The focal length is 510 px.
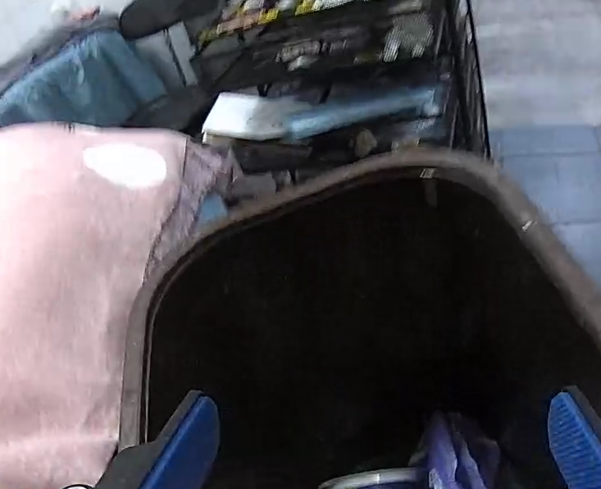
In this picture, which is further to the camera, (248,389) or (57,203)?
(248,389)

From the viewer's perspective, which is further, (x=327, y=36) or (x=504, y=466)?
(x=327, y=36)

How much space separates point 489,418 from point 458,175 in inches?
9.07

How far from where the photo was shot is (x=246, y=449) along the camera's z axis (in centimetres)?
32.7

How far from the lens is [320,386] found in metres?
0.380

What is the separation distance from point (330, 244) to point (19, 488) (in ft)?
0.728

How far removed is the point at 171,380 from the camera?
0.250 metres

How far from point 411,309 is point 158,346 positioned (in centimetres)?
17.6

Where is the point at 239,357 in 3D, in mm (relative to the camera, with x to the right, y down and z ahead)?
(-41, 74, 328)

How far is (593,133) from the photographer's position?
132.4 centimetres

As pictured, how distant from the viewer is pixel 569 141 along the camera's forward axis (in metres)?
1.332

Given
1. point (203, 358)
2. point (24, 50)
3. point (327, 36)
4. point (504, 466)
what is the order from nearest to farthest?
point (203, 358) < point (504, 466) < point (327, 36) < point (24, 50)

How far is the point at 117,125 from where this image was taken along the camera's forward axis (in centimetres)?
119.6

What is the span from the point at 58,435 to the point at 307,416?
0.236 meters

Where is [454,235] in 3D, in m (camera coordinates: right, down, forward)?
(0.090, -0.006, 0.286)

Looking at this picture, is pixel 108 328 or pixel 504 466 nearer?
pixel 108 328

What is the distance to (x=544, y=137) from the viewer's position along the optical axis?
1389 millimetres

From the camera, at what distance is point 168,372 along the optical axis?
0.823ft

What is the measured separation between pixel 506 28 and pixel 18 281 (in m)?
2.744

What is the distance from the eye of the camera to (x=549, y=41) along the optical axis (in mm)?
2124

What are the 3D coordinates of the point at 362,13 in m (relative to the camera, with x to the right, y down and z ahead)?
(0.067, -0.280, 0.563)

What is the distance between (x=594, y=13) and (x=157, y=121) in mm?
2503

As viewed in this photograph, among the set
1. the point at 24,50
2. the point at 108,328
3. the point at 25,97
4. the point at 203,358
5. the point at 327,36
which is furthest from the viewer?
the point at 24,50
